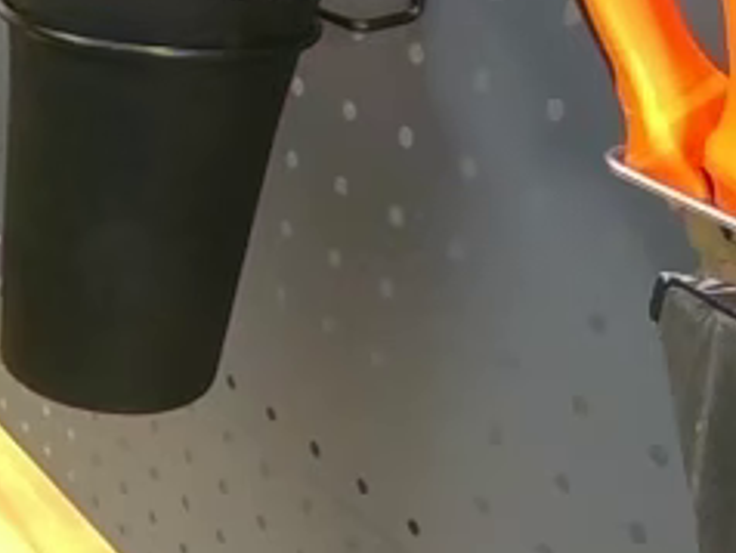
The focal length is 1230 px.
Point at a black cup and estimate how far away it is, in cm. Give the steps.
Pixel: (149, 69)
Edges: (7, 165), (264, 165)
Size in pixels = 264 - 7 = 257 px
True size: about 6.4 cm
Depth = focal length * true size / size in pixels = 1230 * 6.4 / 257 = 30.6 cm
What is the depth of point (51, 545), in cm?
57.0
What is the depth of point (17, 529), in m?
0.578
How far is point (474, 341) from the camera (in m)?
0.343
